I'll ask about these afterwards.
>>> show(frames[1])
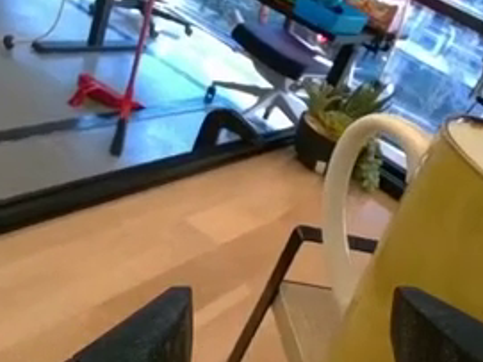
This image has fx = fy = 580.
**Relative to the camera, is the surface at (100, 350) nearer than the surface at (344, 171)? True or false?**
True

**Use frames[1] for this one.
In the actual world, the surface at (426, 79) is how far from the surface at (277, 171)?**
The surface at (426, 79) and the surface at (277, 171) sit about 290.4 cm from each other.

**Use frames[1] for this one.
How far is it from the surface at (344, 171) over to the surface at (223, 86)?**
A straight line from the surface at (344, 171) to the surface at (223, 86) would be 295.5 cm long.

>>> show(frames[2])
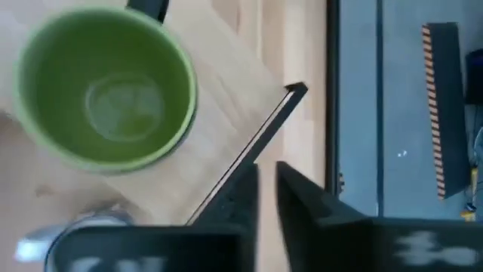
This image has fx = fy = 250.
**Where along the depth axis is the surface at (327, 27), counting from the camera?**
The estimated depth of the surface at (327, 27) from the camera is 49.0 cm.

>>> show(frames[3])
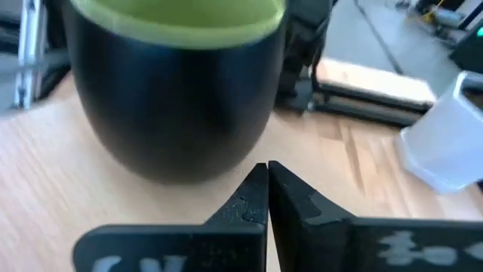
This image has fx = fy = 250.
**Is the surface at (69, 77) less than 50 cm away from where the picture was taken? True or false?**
True

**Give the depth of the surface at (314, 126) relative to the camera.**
The z-distance from the camera to the surface at (314, 126) is 42.5 cm.

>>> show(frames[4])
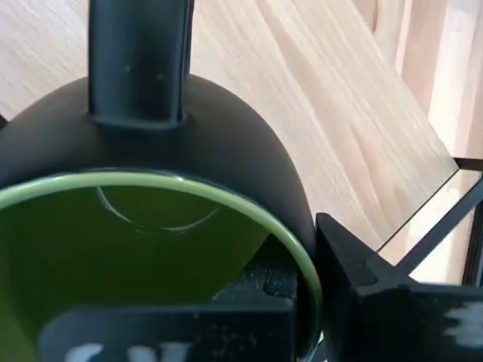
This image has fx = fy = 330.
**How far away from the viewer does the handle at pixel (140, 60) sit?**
The photo places the handle at pixel (140, 60) at a depth of 7.1 cm.

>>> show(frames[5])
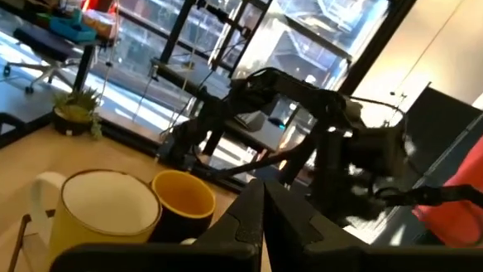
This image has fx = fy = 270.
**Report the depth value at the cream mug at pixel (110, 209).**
The estimated depth of the cream mug at pixel (110, 209) from the camera is 24.6 cm.

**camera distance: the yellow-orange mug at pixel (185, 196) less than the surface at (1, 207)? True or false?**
True

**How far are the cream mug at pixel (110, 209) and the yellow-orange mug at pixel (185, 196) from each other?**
A straight line from the cream mug at pixel (110, 209) to the yellow-orange mug at pixel (185, 196) would be 13.1 cm long.

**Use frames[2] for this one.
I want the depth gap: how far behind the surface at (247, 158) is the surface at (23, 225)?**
Behind the surface at (247, 158), at a greater camera distance, sits the surface at (23, 225), by 7.6 cm.

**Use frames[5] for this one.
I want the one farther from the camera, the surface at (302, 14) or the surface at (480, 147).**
Given the surface at (302, 14) and the surface at (480, 147), the farther one from the lens is the surface at (302, 14).

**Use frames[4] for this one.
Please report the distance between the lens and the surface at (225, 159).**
Measured from the camera, the surface at (225, 159) is 7.4 cm away.

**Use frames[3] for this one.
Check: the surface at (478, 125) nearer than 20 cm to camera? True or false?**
False

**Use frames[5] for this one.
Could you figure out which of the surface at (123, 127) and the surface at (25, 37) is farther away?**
Comparing how far the surface at (123, 127) and the surface at (25, 37) are from the camera, the farther is the surface at (25, 37).

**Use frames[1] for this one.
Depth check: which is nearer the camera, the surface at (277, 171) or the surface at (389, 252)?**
Depth-wise, of the surface at (277, 171) and the surface at (389, 252), the nearer is the surface at (389, 252).

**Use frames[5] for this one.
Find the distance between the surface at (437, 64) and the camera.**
The range from the camera to the surface at (437, 64) is 281.5 cm.

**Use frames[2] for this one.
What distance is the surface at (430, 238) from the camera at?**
The distance between the lens and the surface at (430, 238) is 3.5 cm.

